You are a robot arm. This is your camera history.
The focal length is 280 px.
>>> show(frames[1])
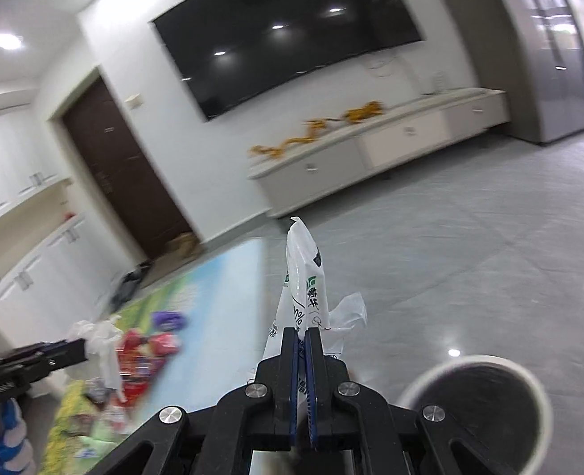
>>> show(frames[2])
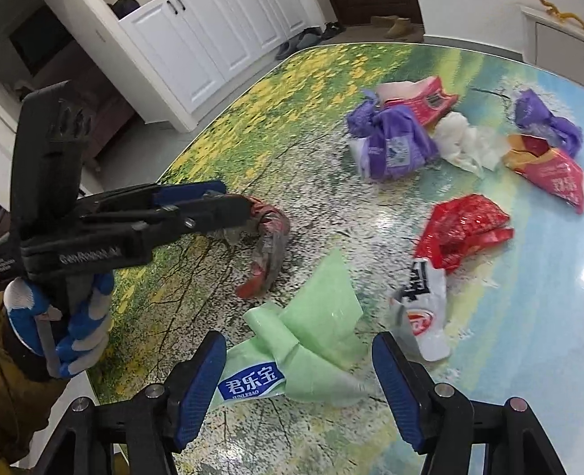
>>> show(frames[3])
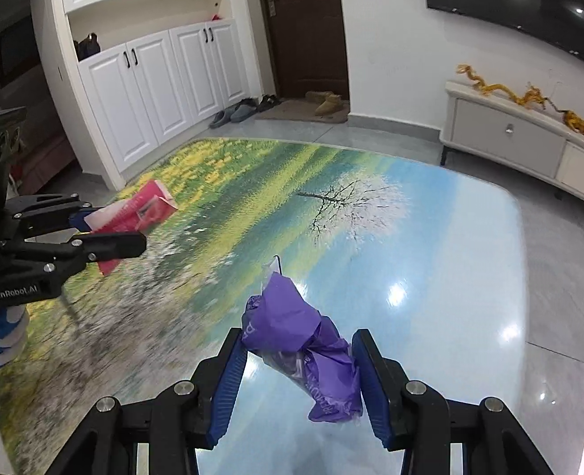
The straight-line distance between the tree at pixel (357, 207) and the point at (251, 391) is 0.20 m.
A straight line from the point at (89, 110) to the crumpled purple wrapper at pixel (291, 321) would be 1.84 m long.
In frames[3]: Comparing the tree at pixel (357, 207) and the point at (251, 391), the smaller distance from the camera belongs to the point at (251, 391).
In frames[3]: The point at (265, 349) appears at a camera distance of 0.10 m.
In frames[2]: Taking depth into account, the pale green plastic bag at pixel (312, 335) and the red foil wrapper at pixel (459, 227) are 0.09 m apart.
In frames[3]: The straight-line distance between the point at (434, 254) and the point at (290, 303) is 0.17 m.
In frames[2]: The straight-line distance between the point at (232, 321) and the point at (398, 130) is 0.16 m.
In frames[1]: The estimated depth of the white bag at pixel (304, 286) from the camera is 0.13 m.
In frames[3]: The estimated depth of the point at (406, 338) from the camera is 0.17 m.
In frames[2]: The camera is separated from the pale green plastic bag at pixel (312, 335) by 0.12 m.
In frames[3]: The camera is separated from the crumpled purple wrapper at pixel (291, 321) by 0.10 m.
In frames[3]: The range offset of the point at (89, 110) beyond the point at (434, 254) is 0.97 m.
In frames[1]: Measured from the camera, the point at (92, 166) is 2.22 m away.
